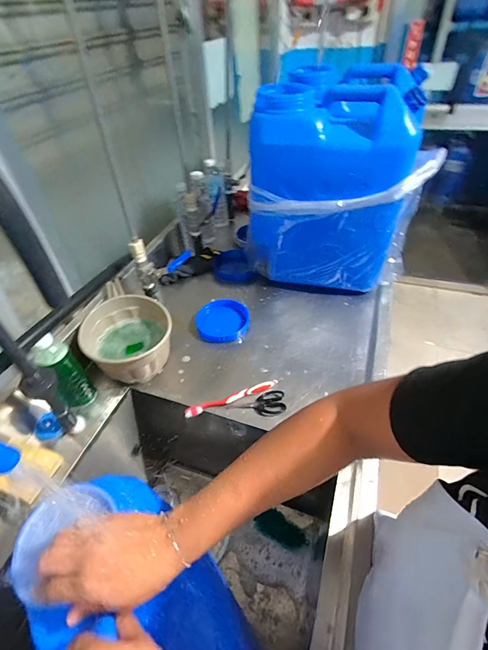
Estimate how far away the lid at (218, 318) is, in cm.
78.2
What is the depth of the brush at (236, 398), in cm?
64.3
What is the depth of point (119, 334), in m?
0.645
